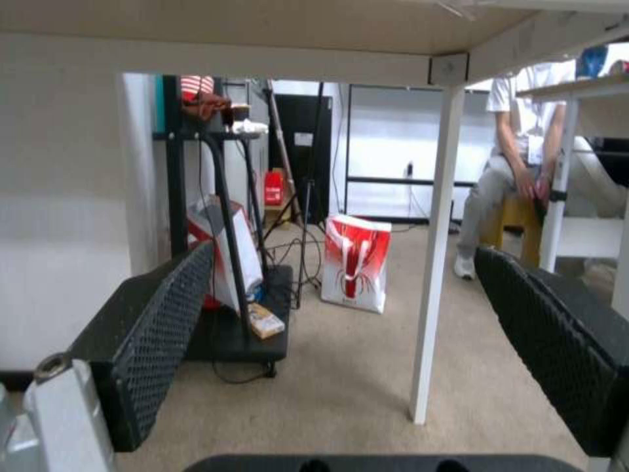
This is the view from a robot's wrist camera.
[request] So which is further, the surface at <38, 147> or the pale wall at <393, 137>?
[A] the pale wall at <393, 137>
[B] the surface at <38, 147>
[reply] [A] the pale wall at <393, 137>
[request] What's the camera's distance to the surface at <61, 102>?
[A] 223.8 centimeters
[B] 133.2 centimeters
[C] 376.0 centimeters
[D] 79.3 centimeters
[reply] [D] 79.3 centimeters
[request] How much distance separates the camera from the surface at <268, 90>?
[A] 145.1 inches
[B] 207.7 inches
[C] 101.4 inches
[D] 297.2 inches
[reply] [C] 101.4 inches
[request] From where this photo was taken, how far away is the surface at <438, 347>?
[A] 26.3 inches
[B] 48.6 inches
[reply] [B] 48.6 inches
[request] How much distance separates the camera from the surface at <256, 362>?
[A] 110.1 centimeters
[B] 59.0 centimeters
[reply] [A] 110.1 centimeters
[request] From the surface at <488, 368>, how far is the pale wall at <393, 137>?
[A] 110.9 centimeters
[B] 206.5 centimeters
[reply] [B] 206.5 centimeters
